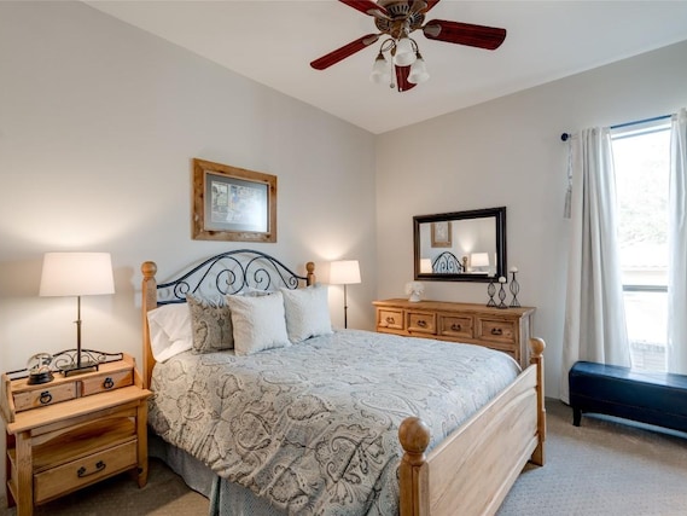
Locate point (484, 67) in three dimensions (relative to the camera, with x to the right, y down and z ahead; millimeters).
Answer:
(1221, -1646, 3089)

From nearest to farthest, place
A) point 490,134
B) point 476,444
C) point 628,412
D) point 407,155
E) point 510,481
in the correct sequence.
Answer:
1. point 476,444
2. point 510,481
3. point 628,412
4. point 490,134
5. point 407,155

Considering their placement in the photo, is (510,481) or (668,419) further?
(668,419)

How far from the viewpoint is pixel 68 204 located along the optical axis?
7.55 ft

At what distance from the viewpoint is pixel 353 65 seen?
307 cm

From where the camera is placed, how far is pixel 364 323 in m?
4.44

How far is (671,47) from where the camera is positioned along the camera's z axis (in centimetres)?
278

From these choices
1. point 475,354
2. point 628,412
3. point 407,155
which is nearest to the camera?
point 475,354

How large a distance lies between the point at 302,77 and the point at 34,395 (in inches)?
118

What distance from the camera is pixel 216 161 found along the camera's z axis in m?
3.04

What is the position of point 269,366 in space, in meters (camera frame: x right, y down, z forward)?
(-0.41, 0.61, 2.03)

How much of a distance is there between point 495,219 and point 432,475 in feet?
9.84

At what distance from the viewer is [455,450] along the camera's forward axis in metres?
1.35

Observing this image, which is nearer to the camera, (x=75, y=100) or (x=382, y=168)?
(x=75, y=100)

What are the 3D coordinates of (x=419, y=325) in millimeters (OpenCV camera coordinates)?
(785, 697, 3696)

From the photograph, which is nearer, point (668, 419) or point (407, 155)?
point (668, 419)

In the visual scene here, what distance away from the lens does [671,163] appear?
2.74 metres

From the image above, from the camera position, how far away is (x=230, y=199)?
3125mm

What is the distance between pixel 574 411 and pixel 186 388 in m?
2.85

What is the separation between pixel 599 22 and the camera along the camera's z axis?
8.25 feet

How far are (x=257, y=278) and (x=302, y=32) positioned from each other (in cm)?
202

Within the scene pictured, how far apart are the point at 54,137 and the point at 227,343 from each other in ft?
5.47

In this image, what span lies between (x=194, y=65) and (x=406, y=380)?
286 centimetres
